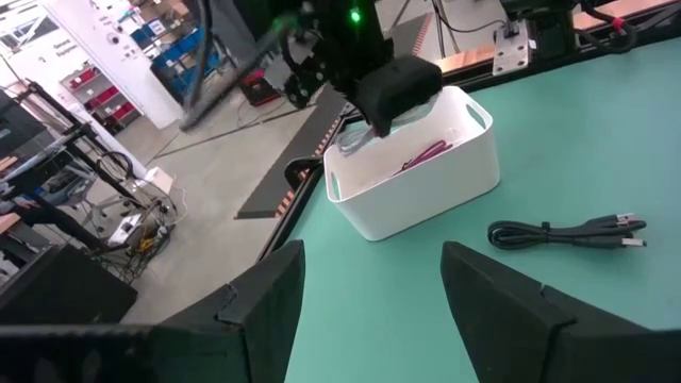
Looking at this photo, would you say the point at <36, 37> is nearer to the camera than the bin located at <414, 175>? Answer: Nope.
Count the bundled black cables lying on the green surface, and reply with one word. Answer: One
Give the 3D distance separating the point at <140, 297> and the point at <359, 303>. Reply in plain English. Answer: The straight-line distance between the point at <140, 297> and the point at <359, 303> is 2.5 m.
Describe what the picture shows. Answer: A black robot gripper reaches over a white plastic bin on a green work surface, with a bundled black cable lying beside it and a workshop in the background.
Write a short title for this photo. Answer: Robot arm over a white bin
